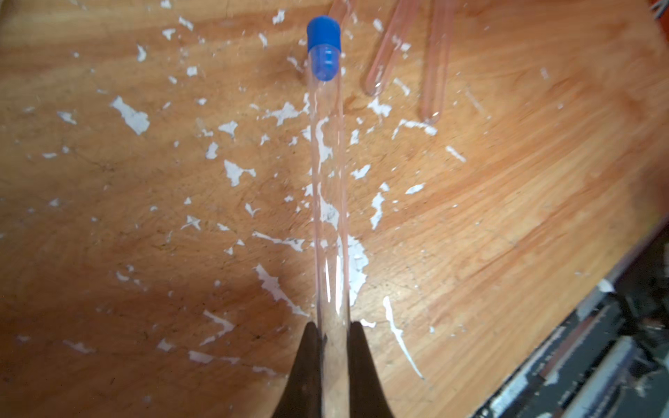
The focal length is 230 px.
- Give the depth of point 377,78 relative to the camera. (Unit: m)
- Approximately 0.166 meters.
- If I'm looking through this camera, how far away is point 120,37, in m?
- Approximately 0.120 meters.
- Tell me the distance between the camera and point 441,32. (Unit: m)
- Approximately 0.193 meters.
- Let me know the depth of point 402,315. (Unit: m)
- Approximately 0.145 meters.
